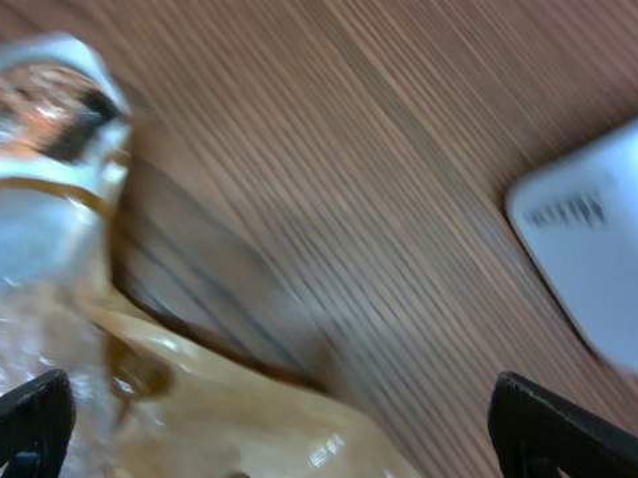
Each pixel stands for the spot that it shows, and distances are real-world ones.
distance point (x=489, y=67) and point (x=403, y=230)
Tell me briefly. Estimated: 8.9 cm.
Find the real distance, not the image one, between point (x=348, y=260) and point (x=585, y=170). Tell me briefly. Looks like 8.9 cm.
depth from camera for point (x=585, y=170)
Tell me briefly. I'd estimate 15.5 cm.
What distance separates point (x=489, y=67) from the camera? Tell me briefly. It's about 20.6 cm away.
